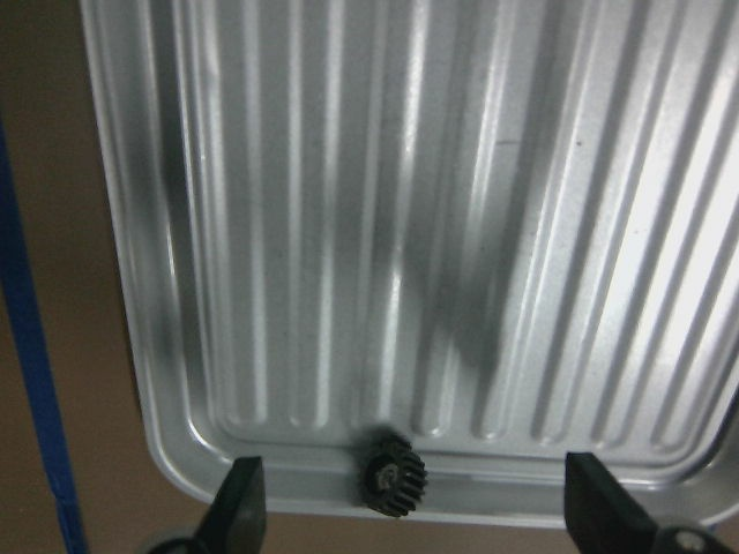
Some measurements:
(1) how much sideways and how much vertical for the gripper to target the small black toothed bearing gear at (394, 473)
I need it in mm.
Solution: 5 millimetres to the left / 8 millimetres down
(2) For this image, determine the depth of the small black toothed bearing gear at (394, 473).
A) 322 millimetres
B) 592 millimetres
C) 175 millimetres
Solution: C
